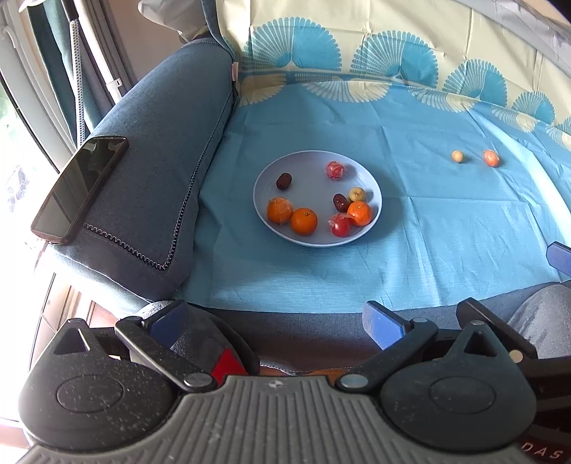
Question: A crop window is centered on the blue sofa armrest @ (x=134, y=243). To re-center it on the small orange @ (x=304, y=220), which way should it slide, right or left?
Answer: Right.

Question: Suppose the blue sofa armrest @ (x=134, y=243) gets nudged to the right in the picture; would it end up more centred?
Answer: Yes.

Question: Reading the image from right to left, which do you come to first, the small yellow fruit @ (x=456, y=155) or the small orange @ (x=304, y=220)?
Answer: The small yellow fruit.

Question: Pulled directly away from the camera, would the blue sofa armrest @ (x=134, y=243) lead the way ahead of the small yellow fruit @ (x=456, y=155)?
Answer: No.

